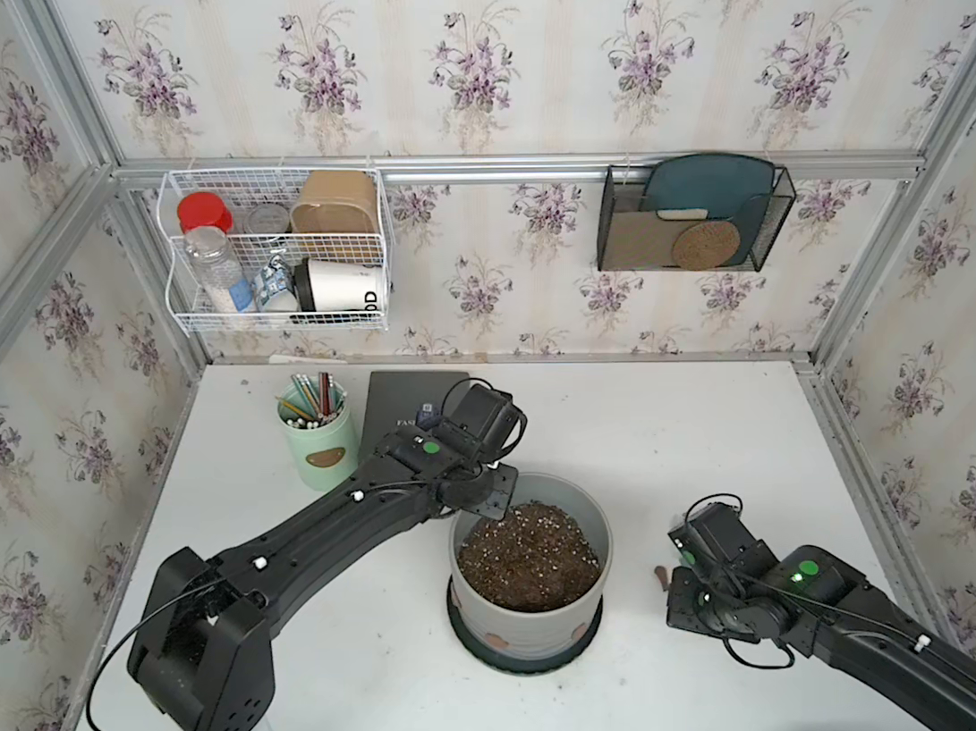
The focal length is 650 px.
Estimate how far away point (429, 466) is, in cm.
58.6
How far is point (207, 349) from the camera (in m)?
1.240
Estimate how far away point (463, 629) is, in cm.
87.1
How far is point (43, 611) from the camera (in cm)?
84.0
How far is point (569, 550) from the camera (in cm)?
86.5
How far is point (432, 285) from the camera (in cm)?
115.7
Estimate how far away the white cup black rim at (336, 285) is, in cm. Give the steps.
Real size ≈ 12.5 cm
Edge pixels: (292, 285), (381, 285)
Apparent size = 381 − 292 = 89 px
Distance from the camera = focal length × real size / apparent size = 650 × 12.5 / 89 = 91.3 cm
